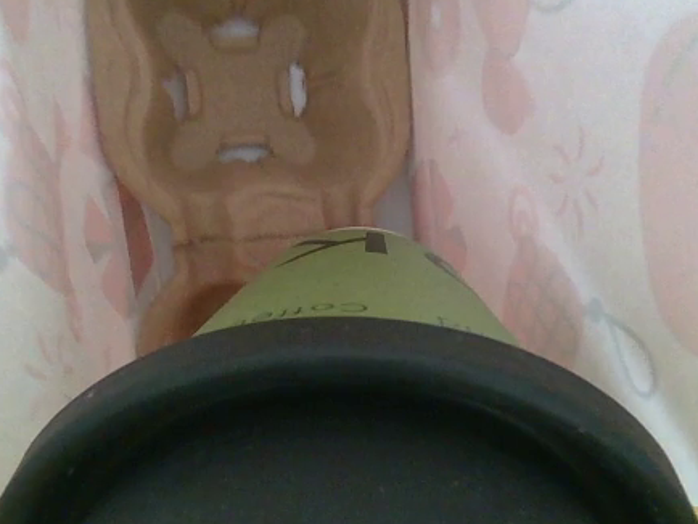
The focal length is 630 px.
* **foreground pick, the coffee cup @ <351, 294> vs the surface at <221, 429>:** surface at <221, 429>
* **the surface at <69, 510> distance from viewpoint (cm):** 6.6
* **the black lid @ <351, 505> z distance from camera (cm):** 5.1
